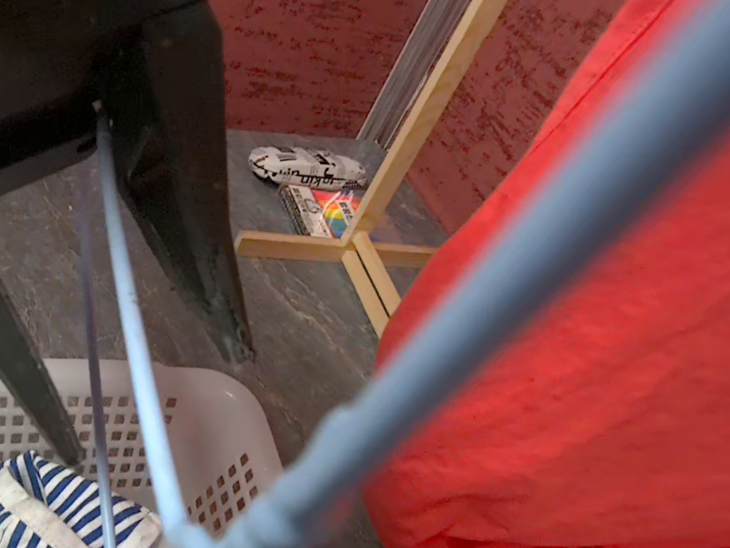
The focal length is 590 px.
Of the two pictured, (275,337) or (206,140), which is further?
(275,337)

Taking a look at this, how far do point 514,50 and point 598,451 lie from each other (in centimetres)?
58.8

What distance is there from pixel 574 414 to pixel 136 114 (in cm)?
24.6

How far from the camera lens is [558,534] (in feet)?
1.249

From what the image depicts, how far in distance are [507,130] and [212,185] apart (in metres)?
0.711

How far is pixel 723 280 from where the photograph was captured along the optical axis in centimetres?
27.2

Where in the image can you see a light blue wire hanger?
[542, 275]

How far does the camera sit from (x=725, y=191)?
0.249m

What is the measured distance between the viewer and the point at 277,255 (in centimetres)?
64.6

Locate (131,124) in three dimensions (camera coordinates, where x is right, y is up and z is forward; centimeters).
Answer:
(-5.7, 3.5, 13.9)

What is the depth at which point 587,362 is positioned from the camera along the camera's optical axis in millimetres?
293

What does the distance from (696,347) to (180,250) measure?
0.229 metres

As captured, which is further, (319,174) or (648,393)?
(319,174)

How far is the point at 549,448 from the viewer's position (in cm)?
32.1

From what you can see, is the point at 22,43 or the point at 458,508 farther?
the point at 458,508

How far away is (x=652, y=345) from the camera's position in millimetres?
289

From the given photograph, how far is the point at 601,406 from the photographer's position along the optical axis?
0.308 m

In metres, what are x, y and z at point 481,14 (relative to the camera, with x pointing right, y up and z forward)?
(0.084, 0.194, 0.544)
